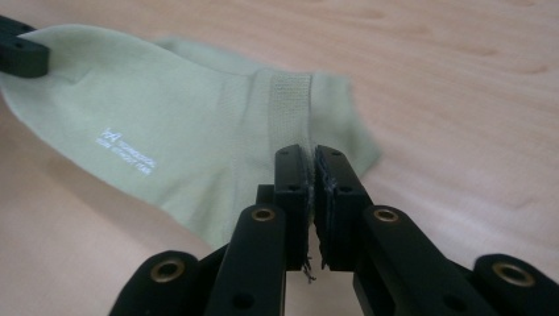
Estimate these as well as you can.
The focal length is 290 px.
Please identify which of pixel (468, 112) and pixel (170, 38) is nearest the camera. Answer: pixel (468, 112)
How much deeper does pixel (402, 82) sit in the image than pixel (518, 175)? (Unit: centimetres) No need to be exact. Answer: 3 centimetres
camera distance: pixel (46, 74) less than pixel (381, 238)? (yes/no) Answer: no
